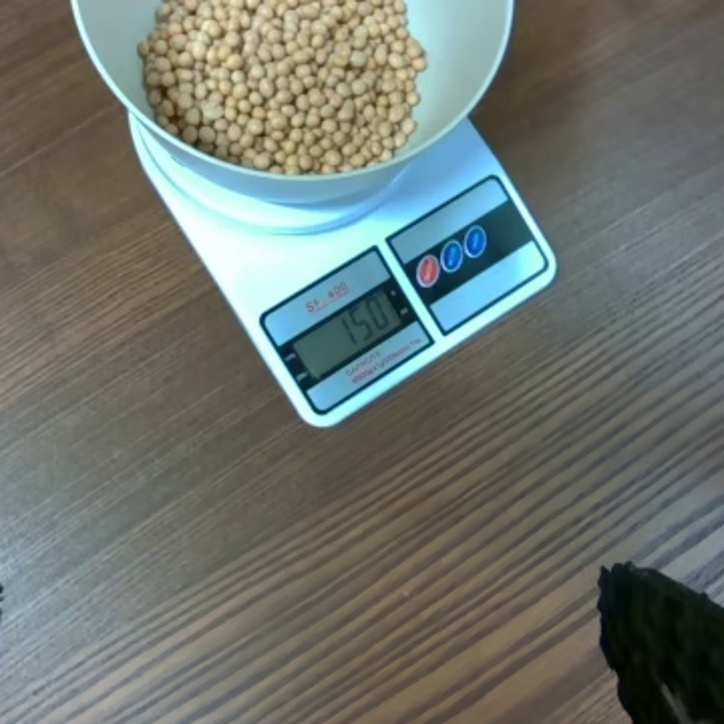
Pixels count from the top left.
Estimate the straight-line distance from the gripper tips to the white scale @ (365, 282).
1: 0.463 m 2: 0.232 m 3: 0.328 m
2
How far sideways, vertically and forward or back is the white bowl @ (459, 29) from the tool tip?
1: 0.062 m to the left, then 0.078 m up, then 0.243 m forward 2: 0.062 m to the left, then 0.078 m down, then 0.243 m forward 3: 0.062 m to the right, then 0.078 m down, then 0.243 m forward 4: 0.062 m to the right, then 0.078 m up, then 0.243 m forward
4
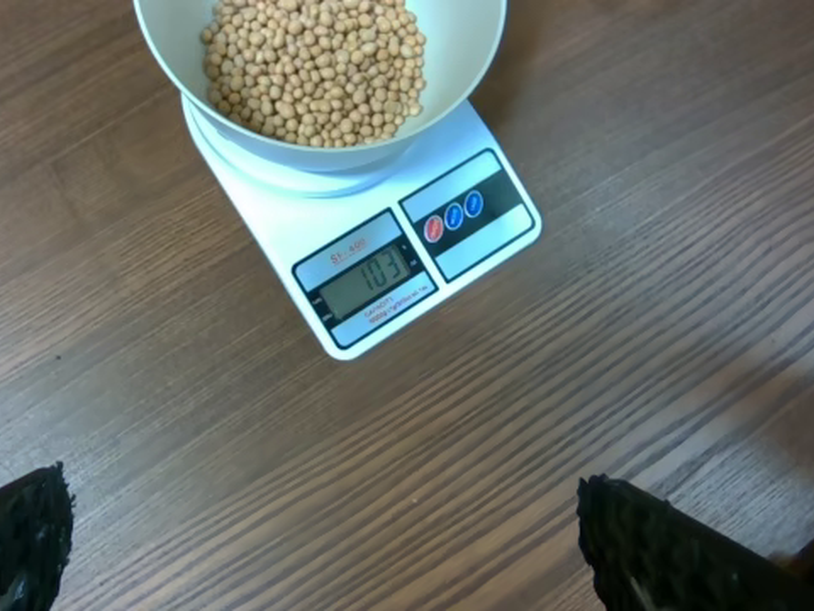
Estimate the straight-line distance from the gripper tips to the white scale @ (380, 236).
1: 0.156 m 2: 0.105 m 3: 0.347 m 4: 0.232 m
4
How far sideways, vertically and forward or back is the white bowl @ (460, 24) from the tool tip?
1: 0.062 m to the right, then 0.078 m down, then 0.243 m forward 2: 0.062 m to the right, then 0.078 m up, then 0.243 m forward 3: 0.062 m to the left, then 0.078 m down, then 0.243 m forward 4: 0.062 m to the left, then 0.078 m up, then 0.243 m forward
2
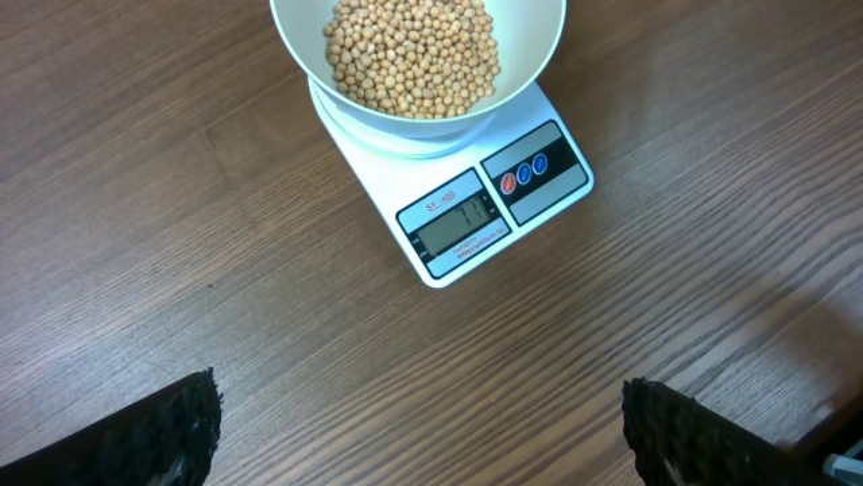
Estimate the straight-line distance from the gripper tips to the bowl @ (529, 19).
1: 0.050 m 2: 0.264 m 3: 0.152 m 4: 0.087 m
2
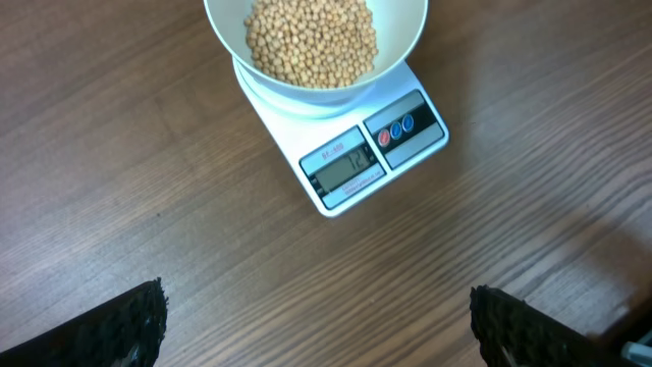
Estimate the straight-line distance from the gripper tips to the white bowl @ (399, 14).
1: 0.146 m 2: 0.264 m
2
